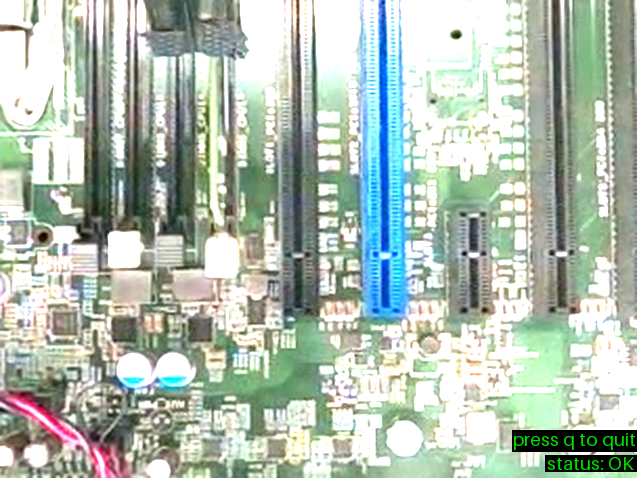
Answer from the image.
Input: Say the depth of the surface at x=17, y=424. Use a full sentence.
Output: Looking through the camera, the surface at x=17, y=424 is about 19.4 centimeters away.
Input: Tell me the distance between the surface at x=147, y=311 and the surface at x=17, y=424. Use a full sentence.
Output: distance from the surface at x=147, y=311 to the surface at x=17, y=424 is roughly 4.2 centimeters
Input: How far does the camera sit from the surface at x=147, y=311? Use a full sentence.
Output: The surface at x=147, y=311 appears at a camera distance of 20.1 centimeters.
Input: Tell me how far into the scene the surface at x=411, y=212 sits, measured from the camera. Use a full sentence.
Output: The surface at x=411, y=212 sits 20.8 centimeters from the camera.
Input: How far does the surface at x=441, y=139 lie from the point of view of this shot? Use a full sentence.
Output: The surface at x=441, y=139 lies at roughly 21.0 centimeters from the camera.
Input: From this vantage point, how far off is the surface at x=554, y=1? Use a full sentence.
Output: Looking through the camera, the surface at x=554, y=1 is about 21.0 centimeters away.
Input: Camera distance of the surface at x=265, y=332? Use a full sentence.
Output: Judging by eye, the surface at x=265, y=332 is 20.3 centimeters from the camera.
